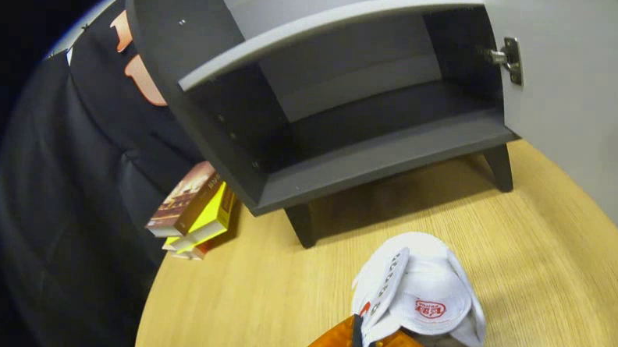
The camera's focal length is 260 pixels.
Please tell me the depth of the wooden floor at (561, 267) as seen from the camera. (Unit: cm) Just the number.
15.7
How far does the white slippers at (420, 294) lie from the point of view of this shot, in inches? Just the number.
4.6
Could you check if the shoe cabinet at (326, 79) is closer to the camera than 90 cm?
Yes
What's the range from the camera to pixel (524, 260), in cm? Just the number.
19.3
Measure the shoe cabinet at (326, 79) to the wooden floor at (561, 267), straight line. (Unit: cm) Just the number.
53.5
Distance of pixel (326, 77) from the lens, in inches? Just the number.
19.5
